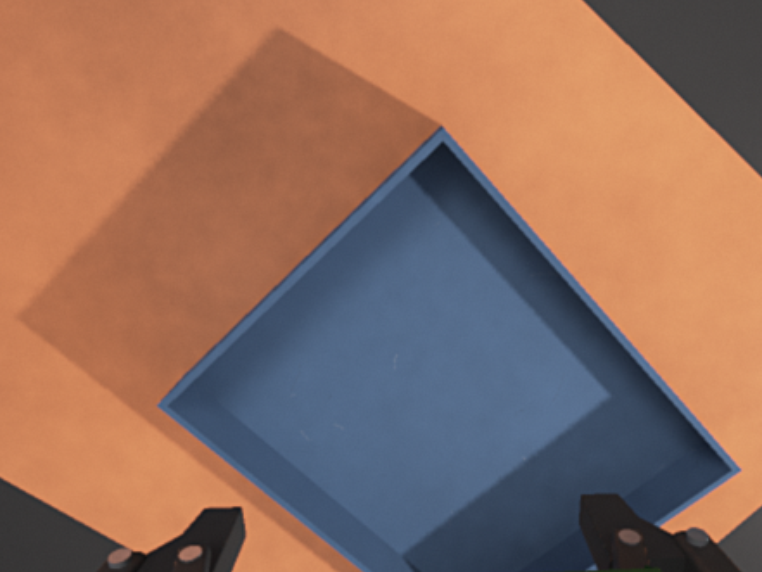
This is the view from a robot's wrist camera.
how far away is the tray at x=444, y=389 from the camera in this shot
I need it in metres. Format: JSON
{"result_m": 0.262}

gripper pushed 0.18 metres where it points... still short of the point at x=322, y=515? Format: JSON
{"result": false}

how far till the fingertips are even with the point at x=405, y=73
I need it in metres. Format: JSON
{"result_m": 0.113}

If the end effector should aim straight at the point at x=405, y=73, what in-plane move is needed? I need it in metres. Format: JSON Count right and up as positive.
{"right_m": -0.002, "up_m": 0.112}

